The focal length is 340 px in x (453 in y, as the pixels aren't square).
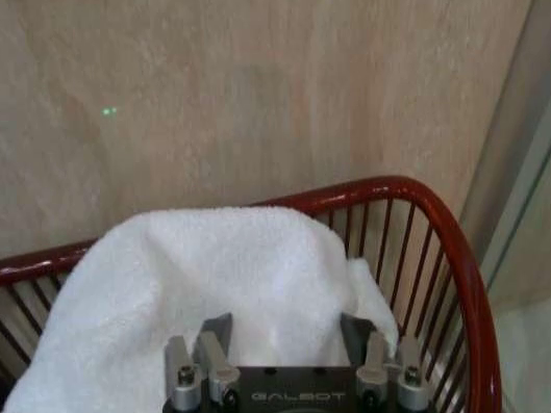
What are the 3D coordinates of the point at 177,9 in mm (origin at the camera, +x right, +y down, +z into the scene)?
(-58, -88, 201)

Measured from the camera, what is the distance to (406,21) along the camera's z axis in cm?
24.1

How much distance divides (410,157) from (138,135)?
229 millimetres

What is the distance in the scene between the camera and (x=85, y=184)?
9.31 inches

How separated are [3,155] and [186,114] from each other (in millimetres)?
118

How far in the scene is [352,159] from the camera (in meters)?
0.288

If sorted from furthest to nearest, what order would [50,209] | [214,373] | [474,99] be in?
1. [474,99]
2. [50,209]
3. [214,373]

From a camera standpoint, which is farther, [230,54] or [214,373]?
[230,54]

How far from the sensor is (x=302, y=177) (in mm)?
282

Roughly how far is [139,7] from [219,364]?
0.158 m

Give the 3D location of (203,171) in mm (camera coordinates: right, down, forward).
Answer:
(-55, -20, 257)

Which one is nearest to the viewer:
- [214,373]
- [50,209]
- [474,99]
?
[214,373]

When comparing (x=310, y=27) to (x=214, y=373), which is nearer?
(x=214, y=373)

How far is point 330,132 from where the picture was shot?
269mm

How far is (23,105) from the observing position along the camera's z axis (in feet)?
0.665

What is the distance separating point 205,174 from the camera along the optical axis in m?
0.258

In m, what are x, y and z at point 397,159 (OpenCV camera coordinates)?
(0.108, -0.031, 0.301)

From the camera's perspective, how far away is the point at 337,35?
234 mm

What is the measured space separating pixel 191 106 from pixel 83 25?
2.78 inches

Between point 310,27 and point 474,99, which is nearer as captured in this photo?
point 310,27

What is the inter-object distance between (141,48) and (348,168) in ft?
0.575

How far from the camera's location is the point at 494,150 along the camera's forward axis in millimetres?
320

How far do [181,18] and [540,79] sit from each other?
279mm
